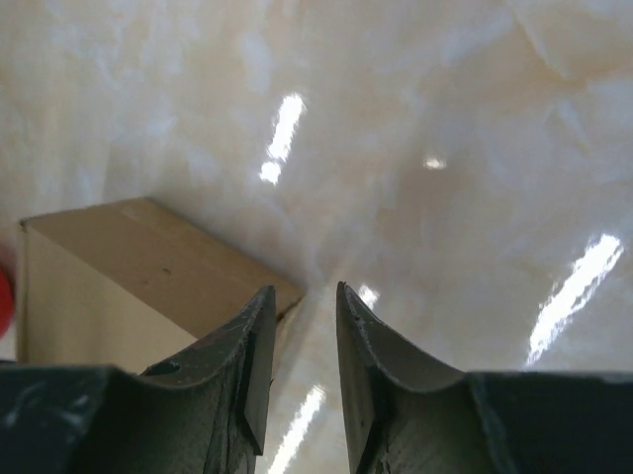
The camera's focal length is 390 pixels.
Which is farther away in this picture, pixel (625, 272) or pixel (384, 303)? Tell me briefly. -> That would be pixel (384, 303).
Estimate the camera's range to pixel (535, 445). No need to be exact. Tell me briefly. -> Pixel (535, 445) sits about 3 centimeters away.
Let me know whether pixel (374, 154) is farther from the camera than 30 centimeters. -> No
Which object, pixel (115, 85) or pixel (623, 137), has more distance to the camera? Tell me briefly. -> Pixel (115, 85), I'd say.
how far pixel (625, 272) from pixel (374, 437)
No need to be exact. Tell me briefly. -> That's roughly 12 centimeters.
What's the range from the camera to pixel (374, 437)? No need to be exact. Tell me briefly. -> Estimated at 6 centimeters.
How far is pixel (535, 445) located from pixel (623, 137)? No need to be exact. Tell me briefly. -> It comes to 13 centimeters.
